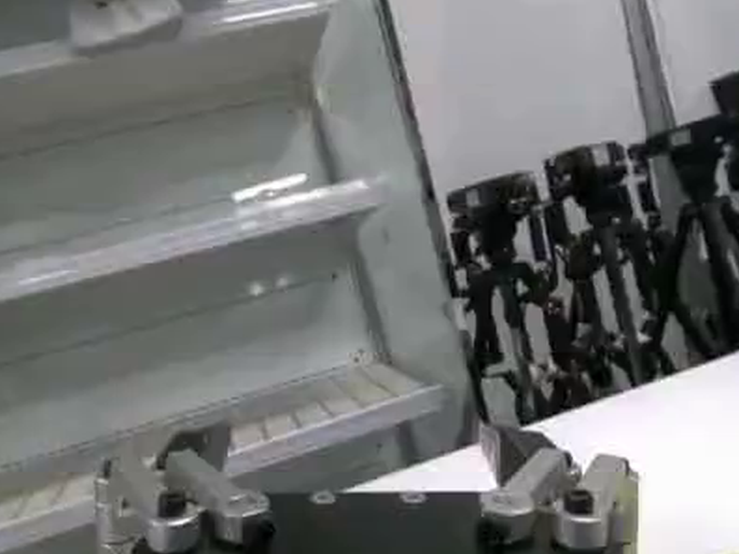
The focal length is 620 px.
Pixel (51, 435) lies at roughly 4.0 feet from the camera.
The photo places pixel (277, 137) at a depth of 4.5 feet.
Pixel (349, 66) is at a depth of 3.6 feet.
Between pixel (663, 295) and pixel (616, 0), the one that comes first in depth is pixel (663, 295).
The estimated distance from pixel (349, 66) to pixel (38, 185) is 2.3 feet.
